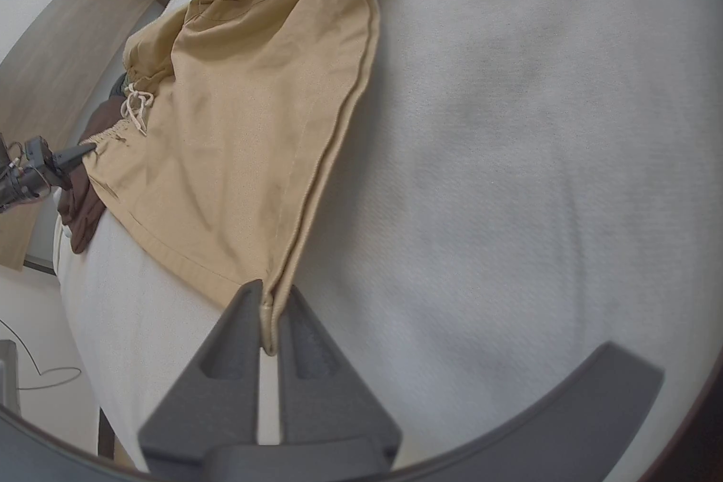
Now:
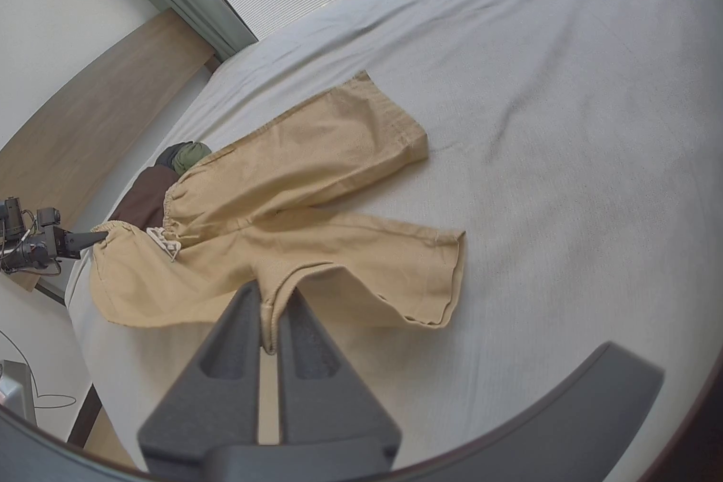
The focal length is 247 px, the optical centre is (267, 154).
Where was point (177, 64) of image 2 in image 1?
[126, 3]
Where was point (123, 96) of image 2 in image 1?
[73, 47]
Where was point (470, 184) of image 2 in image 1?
out of view
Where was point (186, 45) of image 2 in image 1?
out of view
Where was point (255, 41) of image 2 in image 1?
out of view
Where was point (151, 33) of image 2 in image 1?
out of view
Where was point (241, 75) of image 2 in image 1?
out of view
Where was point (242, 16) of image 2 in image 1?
out of view
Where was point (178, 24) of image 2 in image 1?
out of view
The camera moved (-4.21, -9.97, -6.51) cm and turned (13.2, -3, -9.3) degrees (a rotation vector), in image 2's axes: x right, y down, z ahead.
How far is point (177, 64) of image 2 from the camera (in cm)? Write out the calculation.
Same point in image 1: (126, 3)
Lens distortion: too large to triangulate
Depth by eye ≈ 125.1 cm
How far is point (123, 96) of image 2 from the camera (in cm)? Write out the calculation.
Same point in image 1: (73, 47)
Lens distortion: too large to triangulate
Depth by eye ≈ 102.1 cm
